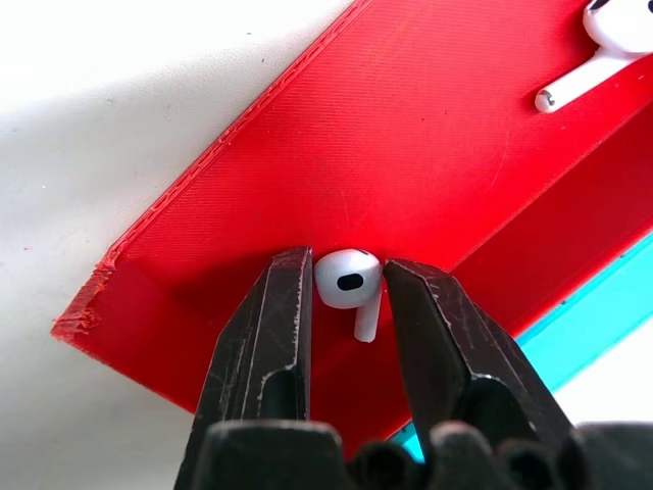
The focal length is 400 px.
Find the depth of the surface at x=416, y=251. About 11.2 cm
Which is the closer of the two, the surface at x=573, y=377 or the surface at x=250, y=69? The surface at x=250, y=69
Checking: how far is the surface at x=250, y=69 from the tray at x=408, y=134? About 4.0 cm
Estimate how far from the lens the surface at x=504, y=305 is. About 9.2 cm
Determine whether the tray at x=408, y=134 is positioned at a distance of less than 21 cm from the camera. Yes
